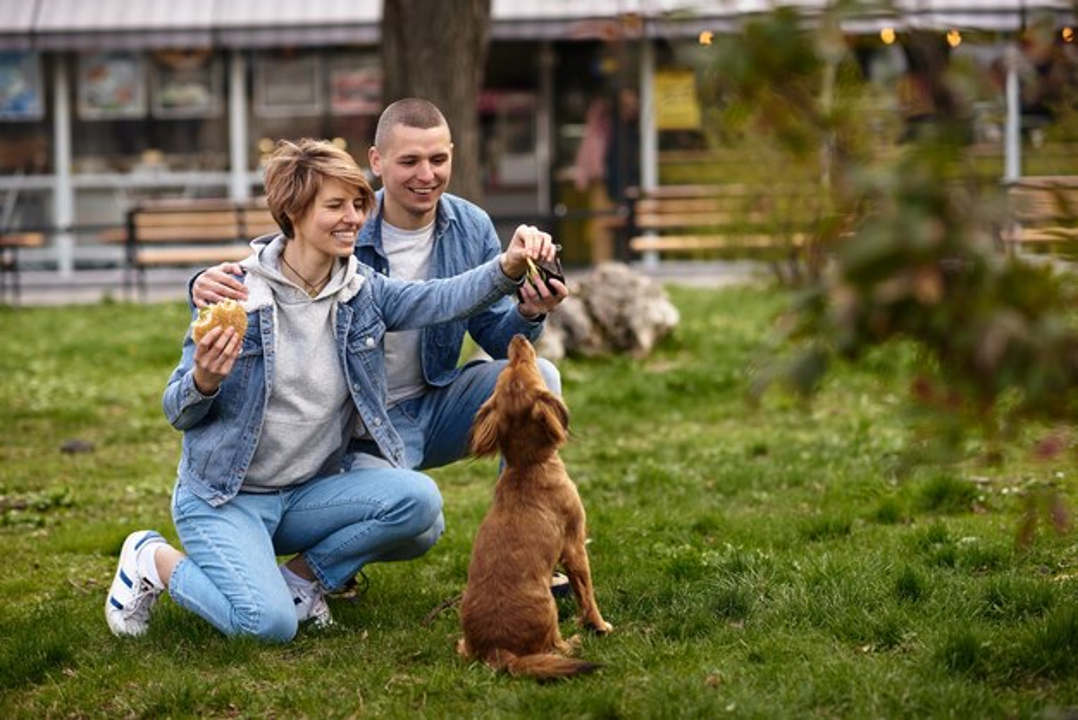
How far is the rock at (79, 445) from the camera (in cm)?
978.1
